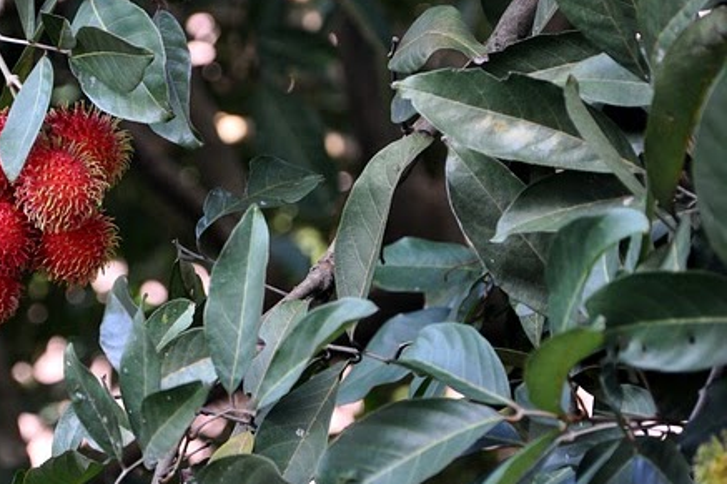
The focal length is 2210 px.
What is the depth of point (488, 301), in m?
1.266
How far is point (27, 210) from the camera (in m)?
1.152
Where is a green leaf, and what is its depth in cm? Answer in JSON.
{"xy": [501, 117], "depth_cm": 99.8}
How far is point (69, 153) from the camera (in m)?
1.164
